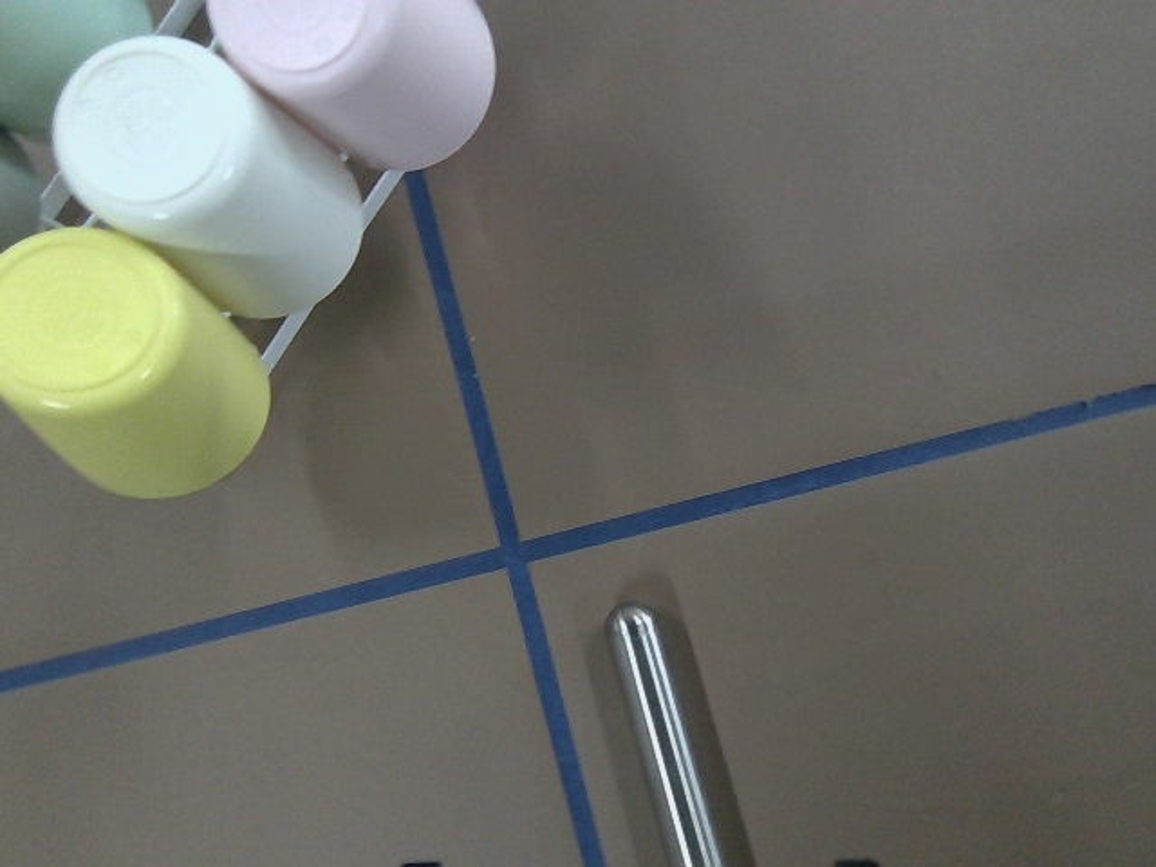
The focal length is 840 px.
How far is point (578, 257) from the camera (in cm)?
38.7
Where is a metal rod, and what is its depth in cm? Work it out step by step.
Pixel: (633, 627)
Endpoints: (639, 744), (685, 732)
Size in the image = √((685 − 639)² + (744 − 732)²) = 48 px
True size ≈ 2.0 cm
Depth = focal length × true size ÷ size in the image = 840 × 2.0 ÷ 48 = 35.0 cm
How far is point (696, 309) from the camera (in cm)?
38.4
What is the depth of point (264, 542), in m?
0.382
